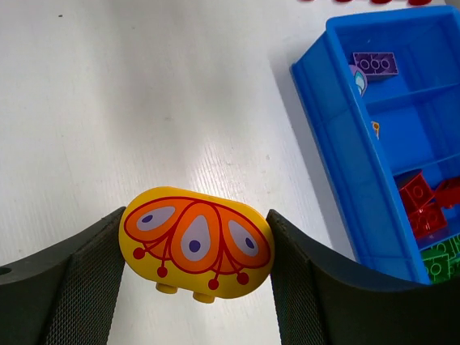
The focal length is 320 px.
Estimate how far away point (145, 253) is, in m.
0.124
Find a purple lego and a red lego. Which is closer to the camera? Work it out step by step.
Purple lego: pixel (378, 66), depth: about 40.6 cm
Red lego: pixel (452, 192), depth: about 36.7 cm
Compare the depths: 36.7 < 40.6
Answer: red lego
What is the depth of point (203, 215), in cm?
12.2
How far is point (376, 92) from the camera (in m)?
0.425
